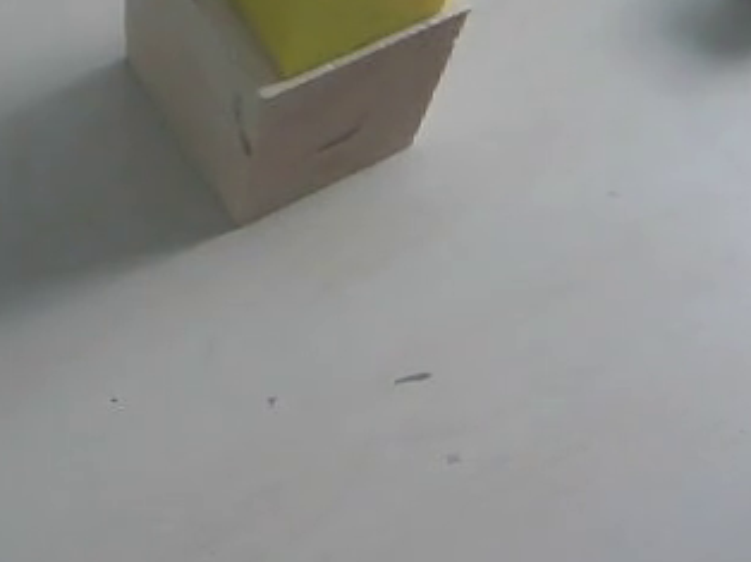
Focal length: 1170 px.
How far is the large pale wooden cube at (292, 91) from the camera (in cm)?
40.8
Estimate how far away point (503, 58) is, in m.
0.469
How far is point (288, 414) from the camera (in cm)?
40.1
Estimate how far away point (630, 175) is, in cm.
46.2
